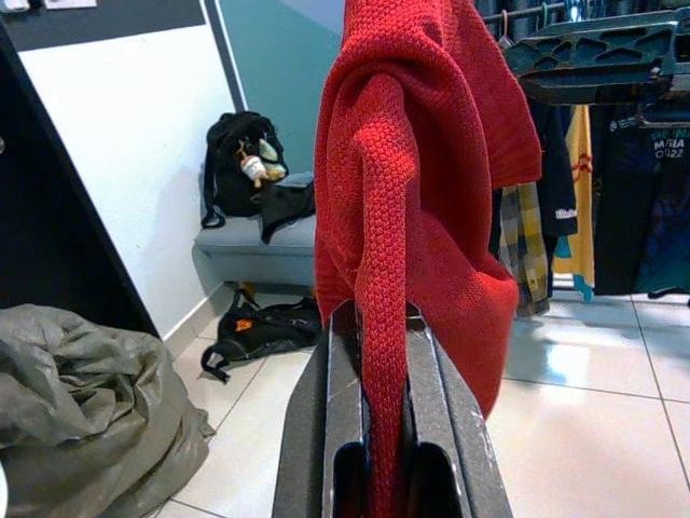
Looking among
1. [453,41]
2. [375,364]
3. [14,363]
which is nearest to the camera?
[375,364]

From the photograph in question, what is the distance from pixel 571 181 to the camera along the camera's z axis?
100.6 centimetres

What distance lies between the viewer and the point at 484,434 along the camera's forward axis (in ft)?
0.220

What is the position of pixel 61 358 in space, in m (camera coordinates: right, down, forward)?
(-0.585, 0.207, 0.888)

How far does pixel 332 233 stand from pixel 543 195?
3.575 ft

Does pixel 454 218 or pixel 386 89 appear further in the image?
pixel 454 218

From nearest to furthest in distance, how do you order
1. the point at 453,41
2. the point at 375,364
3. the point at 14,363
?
the point at 375,364
the point at 453,41
the point at 14,363

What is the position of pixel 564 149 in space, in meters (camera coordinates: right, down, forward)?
(0.495, -0.247, 0.986)

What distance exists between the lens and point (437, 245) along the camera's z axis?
0.407 feet

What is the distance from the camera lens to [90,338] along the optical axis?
3.031 ft

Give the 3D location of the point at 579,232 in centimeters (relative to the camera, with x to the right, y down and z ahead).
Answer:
(57.4, -6.3, 107.0)

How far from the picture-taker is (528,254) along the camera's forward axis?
113.9cm

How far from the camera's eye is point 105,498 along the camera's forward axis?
0.891 metres

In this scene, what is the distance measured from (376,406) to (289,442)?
0.050ft

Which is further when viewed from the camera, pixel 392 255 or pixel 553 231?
pixel 553 231

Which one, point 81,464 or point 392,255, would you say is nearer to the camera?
point 392,255

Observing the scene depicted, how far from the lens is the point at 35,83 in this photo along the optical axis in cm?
103.9

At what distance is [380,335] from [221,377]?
1346mm

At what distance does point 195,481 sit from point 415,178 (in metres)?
1.168

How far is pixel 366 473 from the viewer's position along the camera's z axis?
6.7 cm

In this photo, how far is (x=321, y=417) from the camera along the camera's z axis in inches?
2.72

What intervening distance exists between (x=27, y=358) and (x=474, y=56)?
3.282 ft
